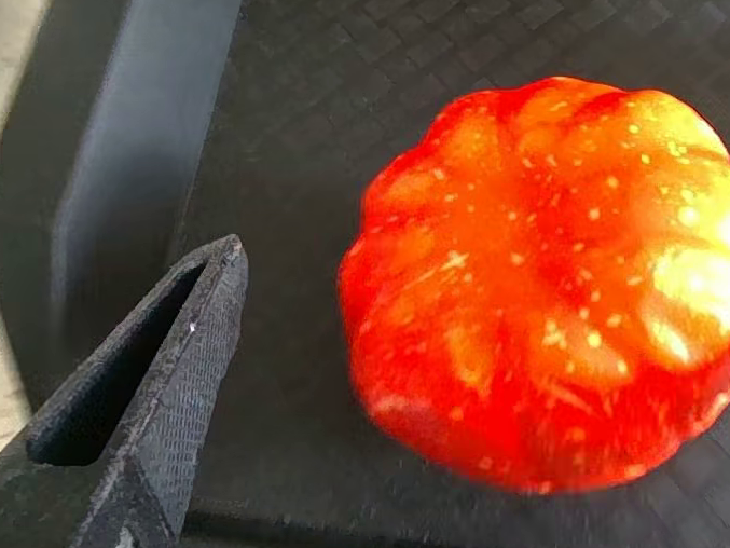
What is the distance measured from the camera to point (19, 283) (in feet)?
0.640

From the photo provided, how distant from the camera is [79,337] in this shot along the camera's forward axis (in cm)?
19.9

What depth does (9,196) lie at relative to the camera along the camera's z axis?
0.655 ft

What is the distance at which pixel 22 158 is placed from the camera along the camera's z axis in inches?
7.99

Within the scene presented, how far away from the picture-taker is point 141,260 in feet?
0.731

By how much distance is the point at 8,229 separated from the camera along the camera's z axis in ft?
0.643

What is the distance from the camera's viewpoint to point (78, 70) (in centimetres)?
21.0
